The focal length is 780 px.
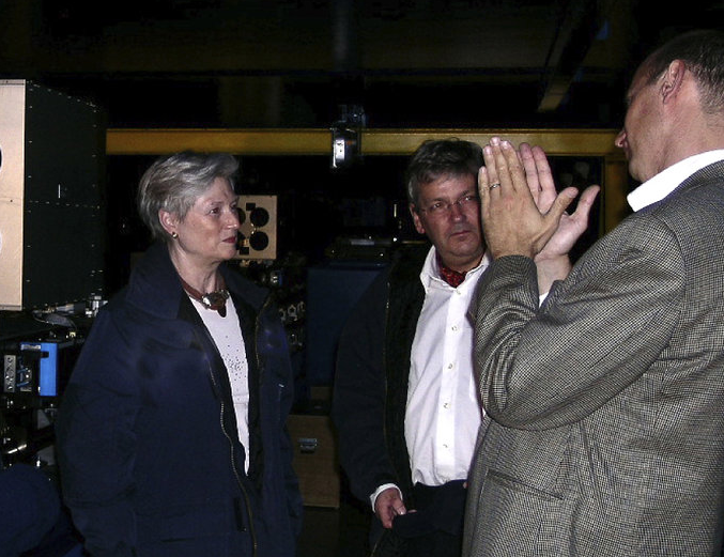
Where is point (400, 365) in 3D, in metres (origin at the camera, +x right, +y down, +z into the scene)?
(0.12, 0.26, 2.35)

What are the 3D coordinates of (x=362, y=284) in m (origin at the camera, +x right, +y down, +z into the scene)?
(0.00, 0.06, 6.69)

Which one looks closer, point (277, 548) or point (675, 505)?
point (675, 505)

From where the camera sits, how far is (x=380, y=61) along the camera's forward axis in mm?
5009

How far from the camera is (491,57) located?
499 centimetres

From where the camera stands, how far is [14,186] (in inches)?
97.9

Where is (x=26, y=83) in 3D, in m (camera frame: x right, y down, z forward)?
(-1.07, -0.62, 2.48)

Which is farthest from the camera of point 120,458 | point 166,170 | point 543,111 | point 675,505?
point 543,111

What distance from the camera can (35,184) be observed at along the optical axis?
8.41 ft

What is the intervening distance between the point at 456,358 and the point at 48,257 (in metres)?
1.45

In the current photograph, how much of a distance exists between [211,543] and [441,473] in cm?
68

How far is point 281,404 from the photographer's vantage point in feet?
8.47

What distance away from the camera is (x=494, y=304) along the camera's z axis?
1299 mm

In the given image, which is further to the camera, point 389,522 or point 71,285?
point 71,285

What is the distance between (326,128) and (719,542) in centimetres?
668

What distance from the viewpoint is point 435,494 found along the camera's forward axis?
218 cm

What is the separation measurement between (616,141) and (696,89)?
24 cm

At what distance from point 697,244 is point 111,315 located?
1635mm

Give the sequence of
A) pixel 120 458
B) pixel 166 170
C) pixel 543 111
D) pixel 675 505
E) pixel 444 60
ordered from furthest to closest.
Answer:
1. pixel 543 111
2. pixel 444 60
3. pixel 166 170
4. pixel 120 458
5. pixel 675 505

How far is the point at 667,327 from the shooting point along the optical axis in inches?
45.1

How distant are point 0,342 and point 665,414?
2.16m

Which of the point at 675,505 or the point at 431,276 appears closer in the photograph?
the point at 675,505

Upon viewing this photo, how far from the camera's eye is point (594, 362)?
3.79 feet
